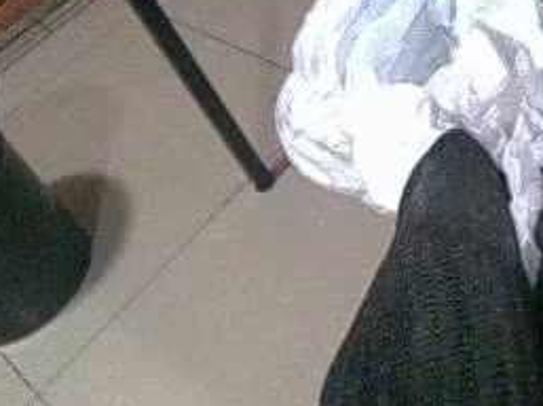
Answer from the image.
### Give me the range from the camera to the crumpled white plastic wrapper at (429,26).
(A) 7.0 cm (B) 11.7 cm (C) 32.6 cm (D) 19.5 cm
B

### what is distance between pixel (66,326) and pixel (440,43)
(A) 384.6 cm (B) 165.4 cm (C) 252.2 cm (D) 108.5 cm
D

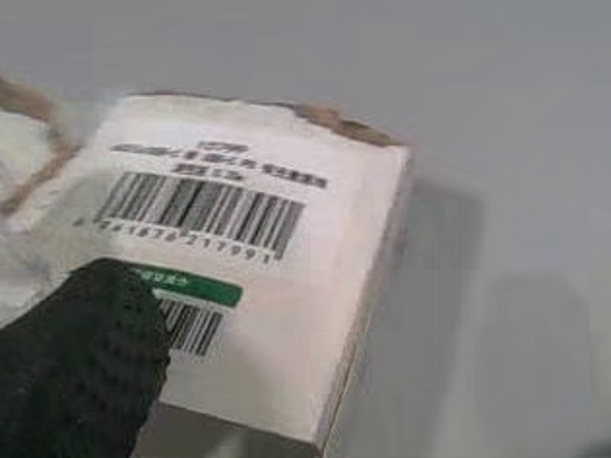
### Give me the range from the camera to pixel (569,400).
(A) 12.3 cm (B) 26.0 cm
A

### what is distance between the barcode at (212,208) and pixel (547,435)
(A) 3.6 cm (B) 1.9 cm (C) 6.6 cm
C

